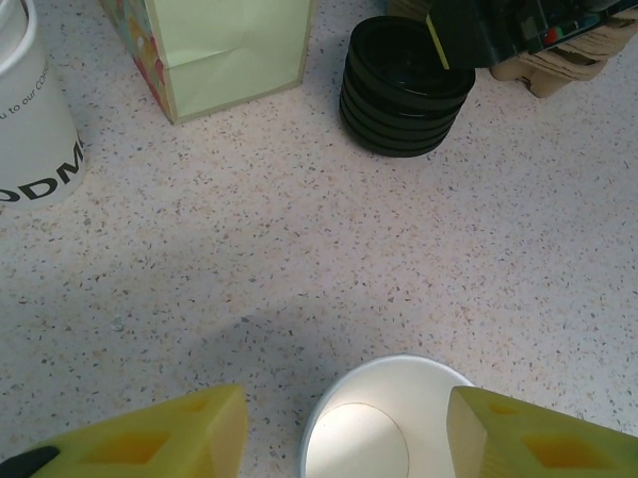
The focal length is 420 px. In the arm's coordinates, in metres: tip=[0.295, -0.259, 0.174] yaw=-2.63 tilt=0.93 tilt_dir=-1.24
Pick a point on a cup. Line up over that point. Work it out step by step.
Cup: at (383, 437)
Spot straight below the gripper: (280, 432)
Error right in the image ≈ 0.061 m
Error up in the image ≈ -0.001 m
Image right, in the arm's axes = (cos(yaw), sin(yaw)) = (cos(-2.63), sin(-2.63)) = (-0.872, -0.490)
Image up, in the arm's axes = (-sin(yaw), cos(yaw)) = (0.490, -0.872)
Move = error right × image right + error up × image up = 0.061 × (-0.872, -0.490) + (-0.001) × (0.490, -0.872) = (-0.054, -0.029) m
Target = tip + move = (0.295, -0.259) + (-0.054, -0.029) = (0.241, -0.288) m
Length of the move = √((-0.054)² + (-0.029)²) = 0.061 m
Lined up before moving (within 0.02 m)? 0.061 ≥ 0.02, so no
